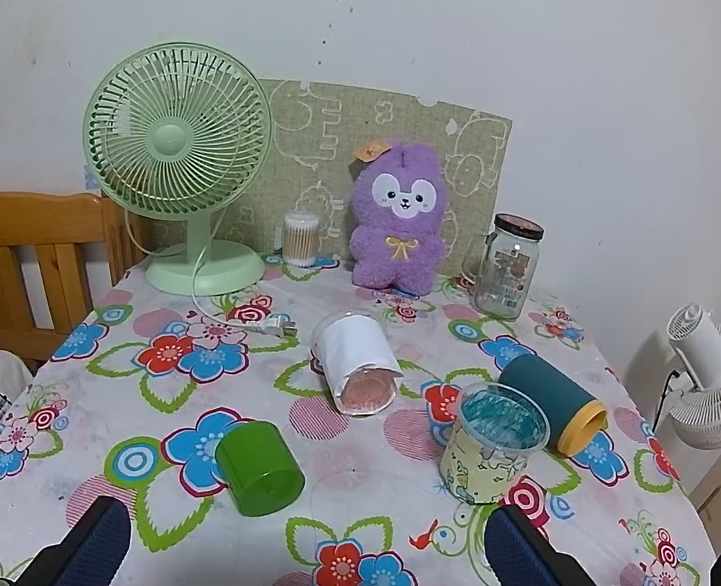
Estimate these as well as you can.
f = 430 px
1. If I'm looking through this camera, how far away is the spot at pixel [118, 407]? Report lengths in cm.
33.6 cm
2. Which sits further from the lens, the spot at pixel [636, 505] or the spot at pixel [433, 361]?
The spot at pixel [433, 361]
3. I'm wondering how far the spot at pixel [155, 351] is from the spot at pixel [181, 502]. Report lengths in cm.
20.5 cm
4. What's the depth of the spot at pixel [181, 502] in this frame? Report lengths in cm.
26.0 cm
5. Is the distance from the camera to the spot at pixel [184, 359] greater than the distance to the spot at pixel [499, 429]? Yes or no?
Yes
